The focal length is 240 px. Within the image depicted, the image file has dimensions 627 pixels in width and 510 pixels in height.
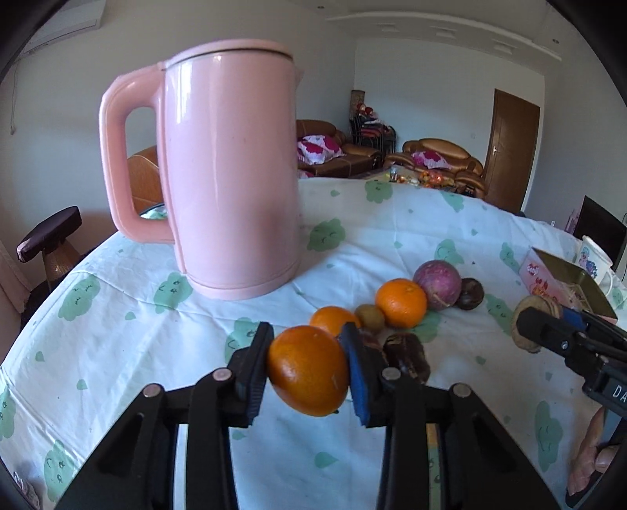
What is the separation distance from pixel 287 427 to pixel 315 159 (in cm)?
255.9

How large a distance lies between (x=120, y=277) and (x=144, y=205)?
1167mm

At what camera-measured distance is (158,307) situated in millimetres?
204

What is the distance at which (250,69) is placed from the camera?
0.123 m

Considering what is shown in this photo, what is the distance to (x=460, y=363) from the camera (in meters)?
0.162

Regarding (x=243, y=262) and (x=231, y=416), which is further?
(x=243, y=262)

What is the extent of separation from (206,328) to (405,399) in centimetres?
17.6

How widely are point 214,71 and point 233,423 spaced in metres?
0.199

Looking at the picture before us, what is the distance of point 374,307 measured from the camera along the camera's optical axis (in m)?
0.190

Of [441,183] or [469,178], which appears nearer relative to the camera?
[441,183]

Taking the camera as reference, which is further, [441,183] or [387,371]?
[441,183]

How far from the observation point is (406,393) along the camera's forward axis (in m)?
0.065

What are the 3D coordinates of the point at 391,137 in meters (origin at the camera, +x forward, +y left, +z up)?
(3.531, -1.482, 2.281)

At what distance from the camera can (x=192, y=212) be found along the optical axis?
180 millimetres

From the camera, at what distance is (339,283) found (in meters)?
0.246

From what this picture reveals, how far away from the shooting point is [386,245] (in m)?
0.312

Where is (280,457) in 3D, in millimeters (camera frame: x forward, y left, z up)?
(111, 16, -113)

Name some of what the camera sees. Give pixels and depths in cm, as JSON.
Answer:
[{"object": "tablecloth", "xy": [118, 352], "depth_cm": 15.5}]
